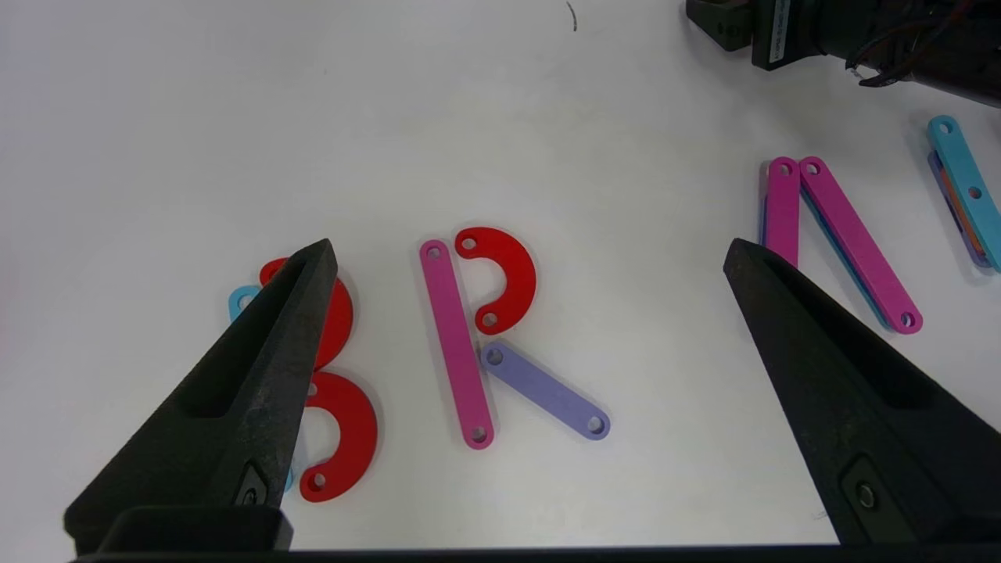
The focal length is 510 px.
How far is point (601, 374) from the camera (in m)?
0.308
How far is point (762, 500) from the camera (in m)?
0.293
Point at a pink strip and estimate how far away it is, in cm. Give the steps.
Pixel: (435, 260)
Edges: (432, 240), (482, 448)
Span in the image = √((482 − 432)² + (448 − 240)²) = 214 px
Real span ≈ 13.0 cm
Depth = focal length × real span / span in the image = 510 × 13.0 / 214 = 31.0 cm
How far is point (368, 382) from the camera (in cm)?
30.1
